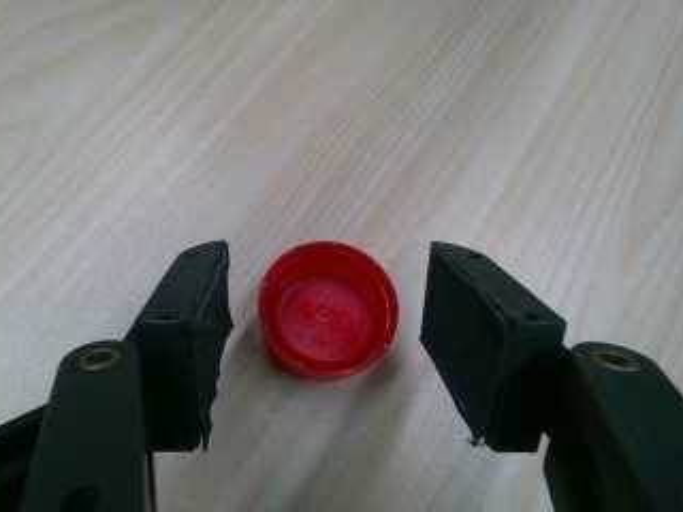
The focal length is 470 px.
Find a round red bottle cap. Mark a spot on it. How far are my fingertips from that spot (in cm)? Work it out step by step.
Where the fingertips would meet: at (329, 286), depth ≈ 11.4 cm
Round red bottle cap: at (325, 293), depth ≈ 12.0 cm
Forward = object depth − fingertip depth = 12.0 − 11.4 = 0.6 cm
Right of the fingertips ≈ -0.1 cm
Down from the fingertips ≈ 0.2 cm
Straight-line distance = √(forward² + right² + down²) = √(0.6² + (-0.1)² + 0.2²) = 0.6 cm
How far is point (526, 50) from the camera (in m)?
0.167
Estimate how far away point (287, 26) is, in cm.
16.5
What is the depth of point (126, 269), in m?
0.123
